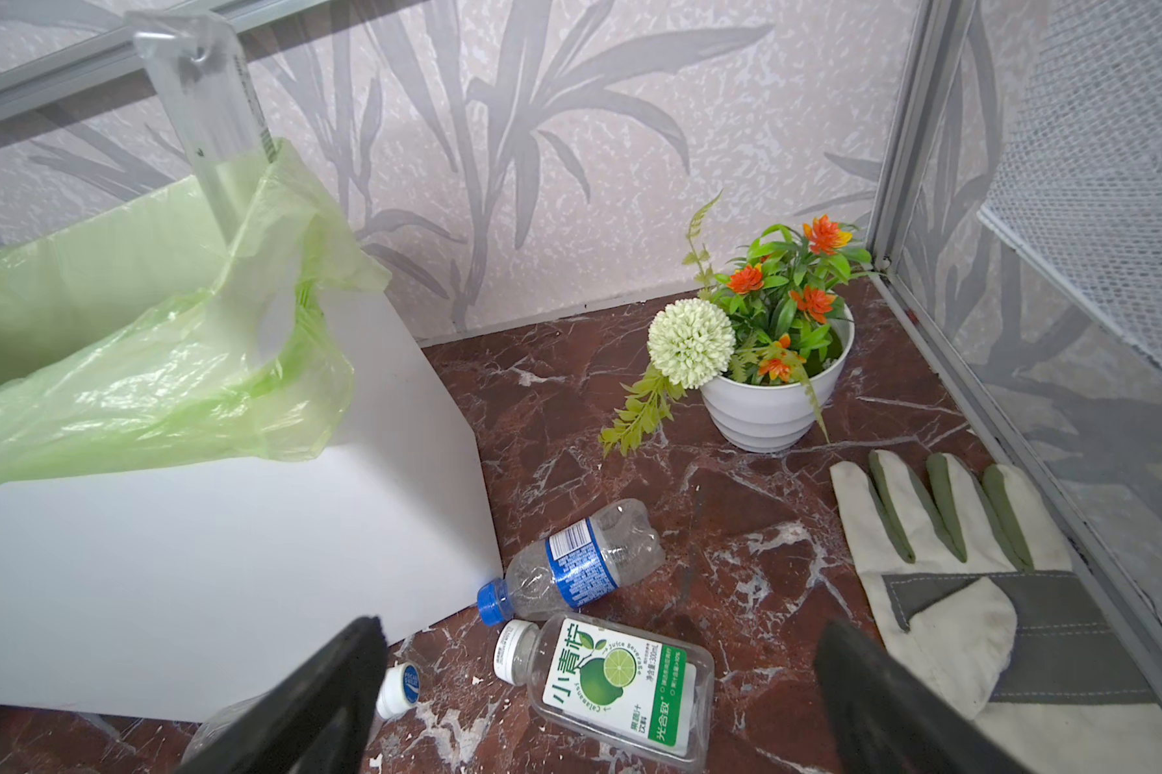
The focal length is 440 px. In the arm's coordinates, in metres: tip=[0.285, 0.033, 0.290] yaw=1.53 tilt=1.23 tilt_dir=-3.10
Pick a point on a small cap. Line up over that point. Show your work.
Small cap: pixel (508, 639)
Where the gripper would land: (687, 759)
Gap right in the image ≈ -0.123 m
Gap up in the image ≈ 0.070 m
Image right, in the arm's axes = (cos(yaw), sin(yaw)) = (cos(1.53), sin(1.53)) = (0.041, 0.999)
Image up, in the arm's axes = (-sin(yaw), cos(yaw)) = (-0.999, 0.041)
Move = gap right × image right + gap up × image up = -0.123 × (0.041, 0.999) + 0.070 × (-0.999, 0.041) = (-0.075, -0.120) m
Target = tip + move = (0.285, 0.033) + (-0.075, -0.120) = (0.210, -0.087) m
Length of the move = √((-0.075)² + (-0.120)²) = 0.142 m
Lined up before moving (within 0.02 m)? 0.142 ≥ 0.02, so no
